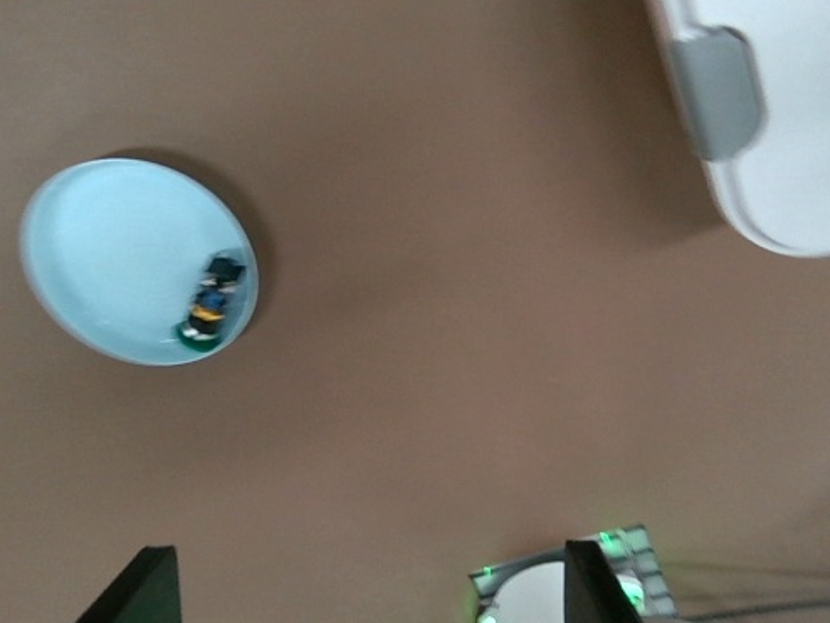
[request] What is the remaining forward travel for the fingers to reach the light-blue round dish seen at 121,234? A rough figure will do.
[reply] approximately 374 millimetres
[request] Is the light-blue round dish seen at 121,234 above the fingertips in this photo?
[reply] yes
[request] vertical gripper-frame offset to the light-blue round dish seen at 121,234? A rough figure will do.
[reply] 90 millimetres up
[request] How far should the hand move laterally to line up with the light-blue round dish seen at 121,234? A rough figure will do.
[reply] 231 millimetres to the left
